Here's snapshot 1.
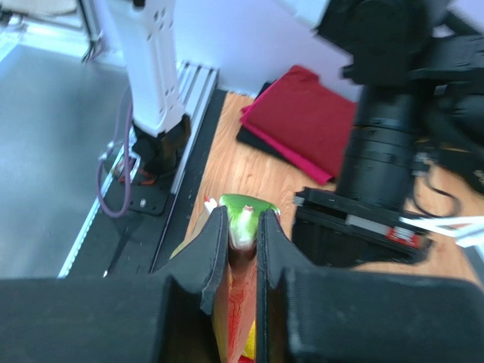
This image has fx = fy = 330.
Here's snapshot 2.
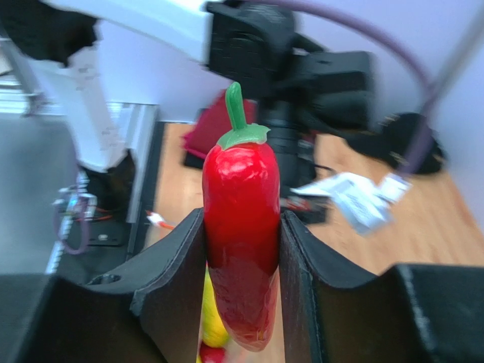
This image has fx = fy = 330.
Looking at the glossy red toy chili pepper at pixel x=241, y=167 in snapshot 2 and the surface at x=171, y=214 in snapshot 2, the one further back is the surface at x=171, y=214 in snapshot 2.
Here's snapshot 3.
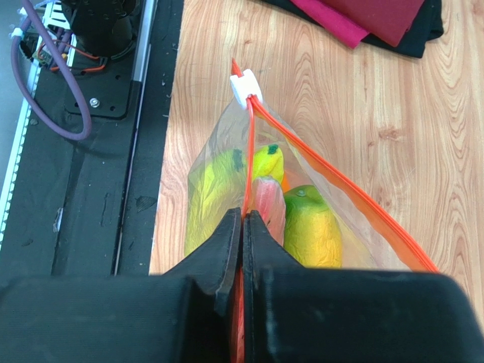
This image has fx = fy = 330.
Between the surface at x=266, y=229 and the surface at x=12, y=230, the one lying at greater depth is the surface at x=12, y=230.
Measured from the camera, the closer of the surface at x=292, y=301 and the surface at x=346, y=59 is the surface at x=292, y=301.
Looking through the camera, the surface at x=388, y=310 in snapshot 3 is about 3.2 cm away.
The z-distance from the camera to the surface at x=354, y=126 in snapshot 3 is 42.0 cm.
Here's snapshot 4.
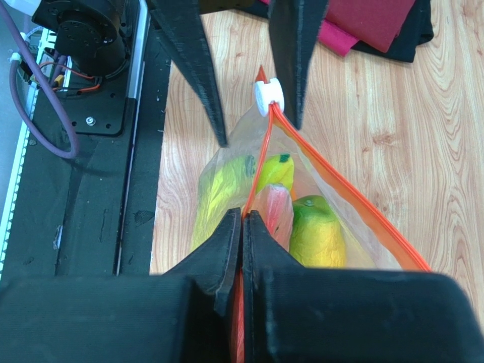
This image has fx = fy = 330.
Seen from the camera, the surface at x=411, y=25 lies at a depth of 44.0 cm.
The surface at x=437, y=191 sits 41.5 cm from the camera.
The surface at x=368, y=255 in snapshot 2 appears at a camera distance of 64.7 cm.
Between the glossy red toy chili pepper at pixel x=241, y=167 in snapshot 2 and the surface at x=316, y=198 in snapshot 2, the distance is 19.6 cm.
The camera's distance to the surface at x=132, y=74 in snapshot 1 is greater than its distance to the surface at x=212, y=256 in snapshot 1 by 31.8 cm.
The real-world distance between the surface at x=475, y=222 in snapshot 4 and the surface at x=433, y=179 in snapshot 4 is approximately 7.4 cm.
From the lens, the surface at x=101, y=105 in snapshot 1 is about 68.5 cm away.
